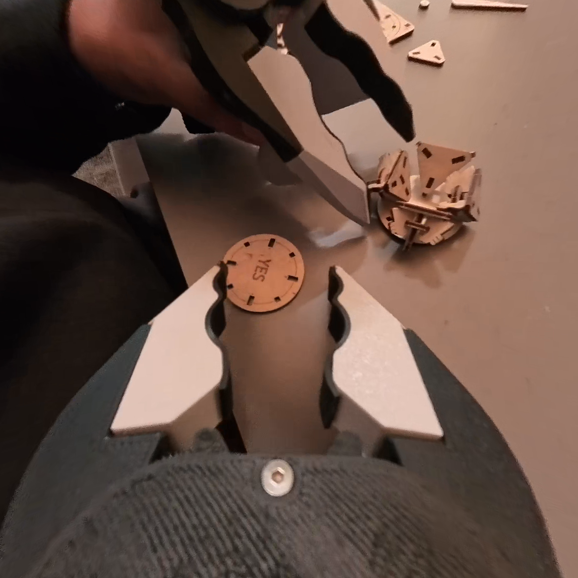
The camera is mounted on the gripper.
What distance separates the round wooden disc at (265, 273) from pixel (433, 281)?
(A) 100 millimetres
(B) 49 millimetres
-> A
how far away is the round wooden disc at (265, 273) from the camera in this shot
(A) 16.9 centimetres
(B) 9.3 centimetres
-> A
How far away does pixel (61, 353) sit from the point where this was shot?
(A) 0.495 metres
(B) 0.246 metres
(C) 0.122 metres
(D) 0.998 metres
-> C
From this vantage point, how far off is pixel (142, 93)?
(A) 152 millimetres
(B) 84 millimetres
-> A
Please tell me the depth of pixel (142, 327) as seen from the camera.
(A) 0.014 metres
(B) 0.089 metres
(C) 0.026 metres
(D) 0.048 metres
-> B
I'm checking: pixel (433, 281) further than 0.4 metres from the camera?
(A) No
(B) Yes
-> A
